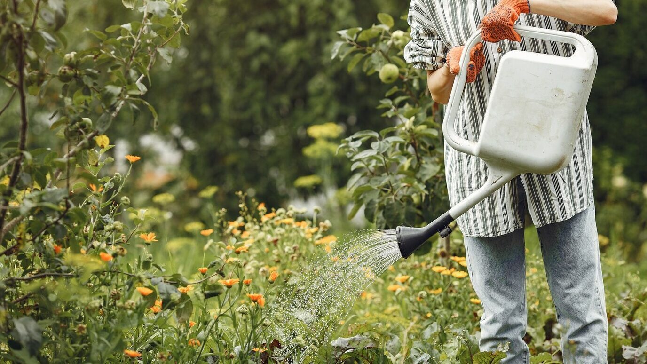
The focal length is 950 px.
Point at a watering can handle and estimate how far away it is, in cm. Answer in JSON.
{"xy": [462, 75], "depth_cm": 254.6}
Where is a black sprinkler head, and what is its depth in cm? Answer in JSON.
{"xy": [421, 233], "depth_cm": 259.7}
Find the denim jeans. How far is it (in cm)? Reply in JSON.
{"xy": [563, 285], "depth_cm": 267.8}
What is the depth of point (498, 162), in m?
2.52
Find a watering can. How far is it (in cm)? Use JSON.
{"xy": [518, 124], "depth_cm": 246.6}
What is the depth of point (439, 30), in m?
2.73
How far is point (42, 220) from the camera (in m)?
2.41
